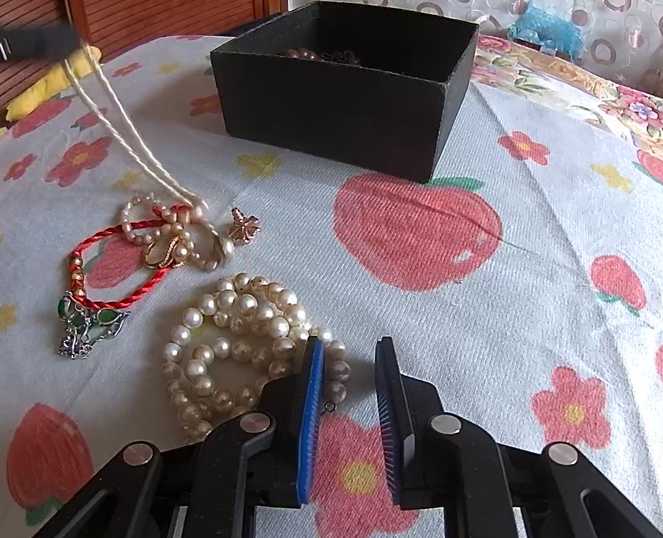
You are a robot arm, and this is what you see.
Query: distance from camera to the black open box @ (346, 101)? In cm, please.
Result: 16.6 cm from the camera.
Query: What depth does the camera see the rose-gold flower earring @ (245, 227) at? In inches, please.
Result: Estimated at 6.4 in.
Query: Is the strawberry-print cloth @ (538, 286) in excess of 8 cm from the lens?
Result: yep
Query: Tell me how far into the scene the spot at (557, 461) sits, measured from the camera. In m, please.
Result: I'd say 0.061 m.
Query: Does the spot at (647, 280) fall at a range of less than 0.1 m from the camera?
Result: nope
